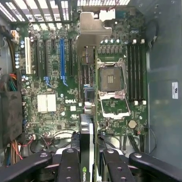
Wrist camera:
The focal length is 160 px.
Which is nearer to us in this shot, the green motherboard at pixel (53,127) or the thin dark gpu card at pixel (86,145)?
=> the thin dark gpu card
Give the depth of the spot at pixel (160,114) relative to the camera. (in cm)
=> approx. 34.3 cm
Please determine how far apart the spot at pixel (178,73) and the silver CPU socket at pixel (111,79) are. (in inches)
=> approx. 5.9 in
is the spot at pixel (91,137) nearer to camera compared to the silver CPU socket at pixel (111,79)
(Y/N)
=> Y
